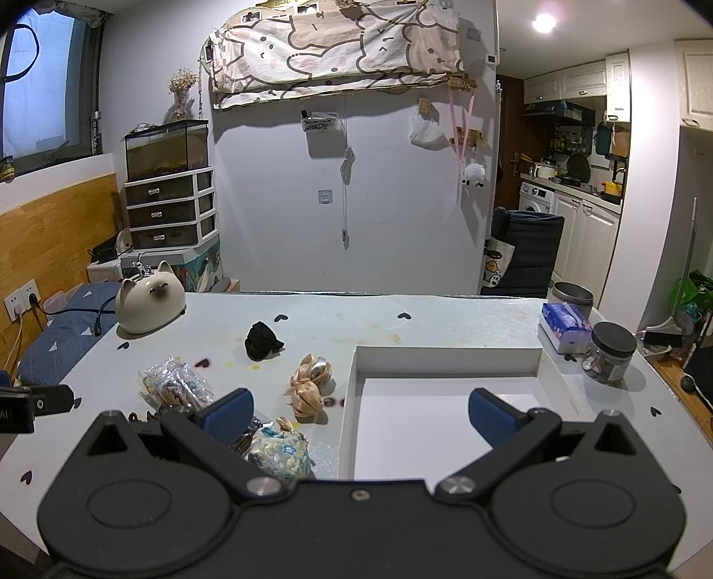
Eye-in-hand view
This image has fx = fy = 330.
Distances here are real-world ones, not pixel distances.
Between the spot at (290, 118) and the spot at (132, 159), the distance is sixty-five centimetres.
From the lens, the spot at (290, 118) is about one hundred nine centimetres away.
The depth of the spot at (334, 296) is seventy-six centimetres.
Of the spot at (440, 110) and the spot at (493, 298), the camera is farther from the spot at (440, 110).
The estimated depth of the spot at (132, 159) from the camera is ninety-six centimetres.
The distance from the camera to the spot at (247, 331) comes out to sixty-three centimetres.
